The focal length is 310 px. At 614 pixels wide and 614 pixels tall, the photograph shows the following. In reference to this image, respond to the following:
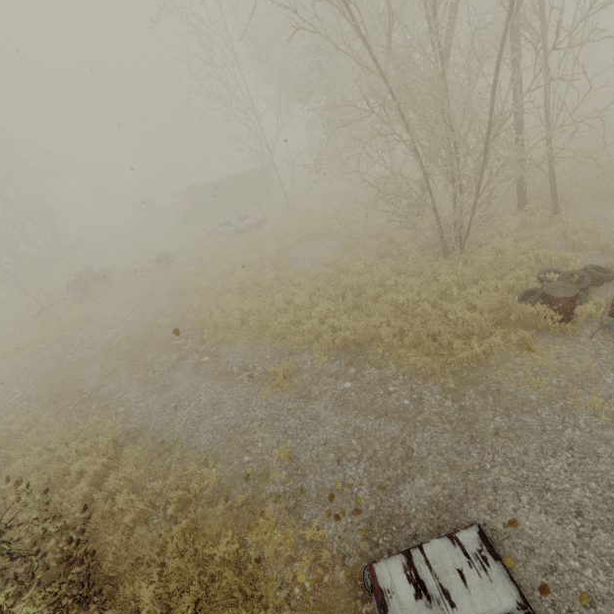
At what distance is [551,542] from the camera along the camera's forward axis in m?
4.21

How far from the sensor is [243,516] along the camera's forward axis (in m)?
5.84

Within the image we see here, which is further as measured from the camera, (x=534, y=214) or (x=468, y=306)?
(x=534, y=214)

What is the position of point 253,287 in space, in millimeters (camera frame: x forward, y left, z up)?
(13252, 2265, 813)

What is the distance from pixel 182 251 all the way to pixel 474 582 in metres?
21.5

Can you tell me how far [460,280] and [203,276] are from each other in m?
11.2

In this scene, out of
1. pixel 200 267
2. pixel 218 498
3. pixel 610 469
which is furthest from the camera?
pixel 200 267

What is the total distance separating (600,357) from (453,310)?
117 inches

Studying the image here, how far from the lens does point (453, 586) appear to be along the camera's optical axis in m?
3.64

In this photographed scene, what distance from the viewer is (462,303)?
8261 mm

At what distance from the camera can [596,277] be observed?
7.30 meters

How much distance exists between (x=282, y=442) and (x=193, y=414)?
2.89 metres

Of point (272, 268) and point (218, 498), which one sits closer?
point (218, 498)

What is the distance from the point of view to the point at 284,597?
4.71 metres

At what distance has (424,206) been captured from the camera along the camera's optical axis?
967 cm

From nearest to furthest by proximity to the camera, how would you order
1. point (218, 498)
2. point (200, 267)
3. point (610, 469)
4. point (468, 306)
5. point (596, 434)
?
1. point (610, 469)
2. point (596, 434)
3. point (218, 498)
4. point (468, 306)
5. point (200, 267)

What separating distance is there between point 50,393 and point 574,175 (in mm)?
20966

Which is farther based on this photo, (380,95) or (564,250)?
(564,250)

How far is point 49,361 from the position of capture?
13.4m

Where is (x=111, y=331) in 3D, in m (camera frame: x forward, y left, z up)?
(14.11, 8.79, -1.08)

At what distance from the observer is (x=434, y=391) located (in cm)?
681

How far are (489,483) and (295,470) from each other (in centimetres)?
337

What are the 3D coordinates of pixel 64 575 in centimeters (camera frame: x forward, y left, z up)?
(480, 369, -407)
